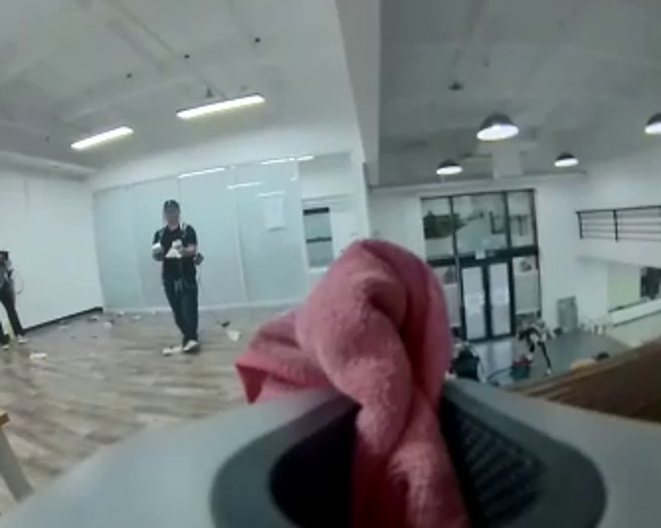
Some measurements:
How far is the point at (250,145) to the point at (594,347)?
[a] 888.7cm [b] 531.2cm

[a]

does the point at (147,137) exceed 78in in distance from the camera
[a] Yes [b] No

[a]

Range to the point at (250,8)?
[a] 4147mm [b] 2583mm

[b]

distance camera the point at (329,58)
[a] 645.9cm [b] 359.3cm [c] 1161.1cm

[b]

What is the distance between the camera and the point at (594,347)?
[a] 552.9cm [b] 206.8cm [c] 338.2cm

[a]

